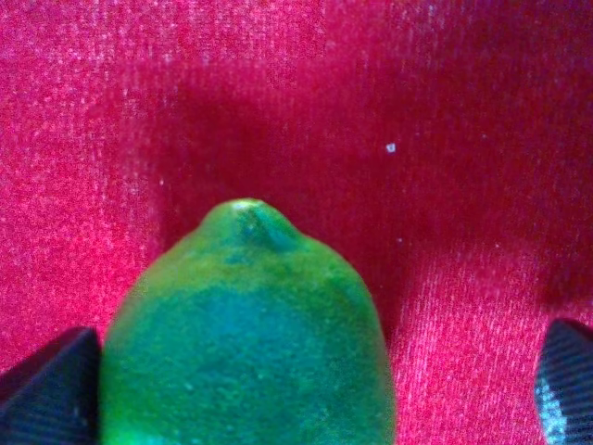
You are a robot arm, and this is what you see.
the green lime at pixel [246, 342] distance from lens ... 10 cm
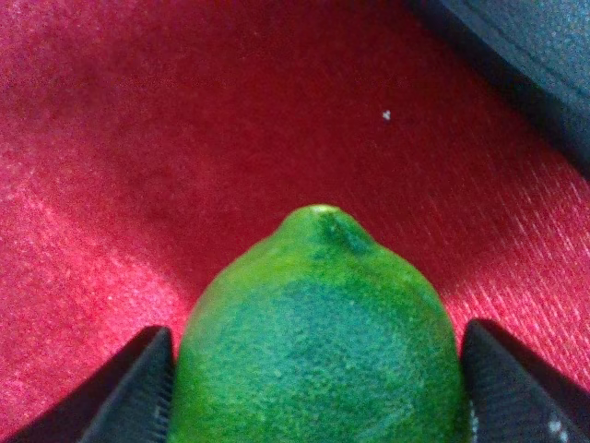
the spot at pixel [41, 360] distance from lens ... 16 cm
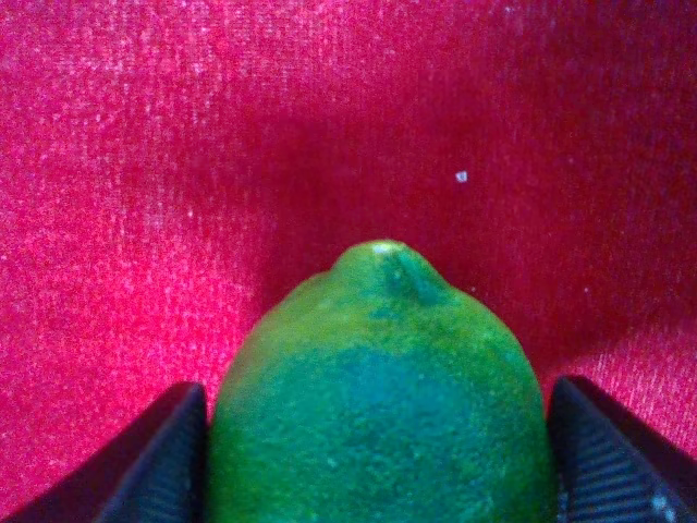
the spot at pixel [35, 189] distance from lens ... 15 cm
